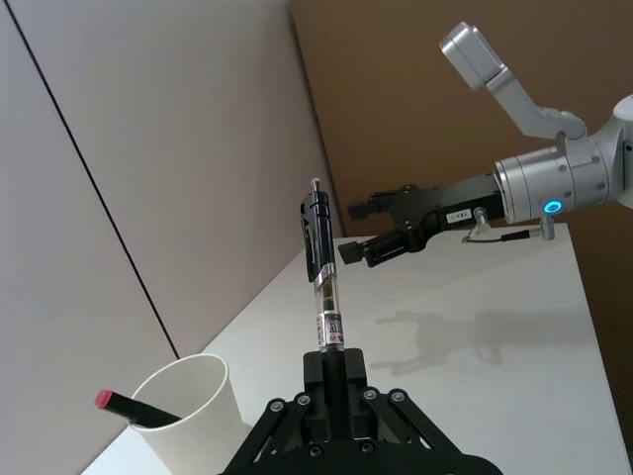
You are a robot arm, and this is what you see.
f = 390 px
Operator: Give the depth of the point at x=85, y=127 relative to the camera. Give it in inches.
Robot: 18.0 in
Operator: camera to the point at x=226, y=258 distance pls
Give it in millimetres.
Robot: 651 mm
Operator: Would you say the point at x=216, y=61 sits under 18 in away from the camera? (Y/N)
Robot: N
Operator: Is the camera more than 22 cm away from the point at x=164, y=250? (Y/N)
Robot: Y
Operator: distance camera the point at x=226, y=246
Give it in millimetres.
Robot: 652 mm
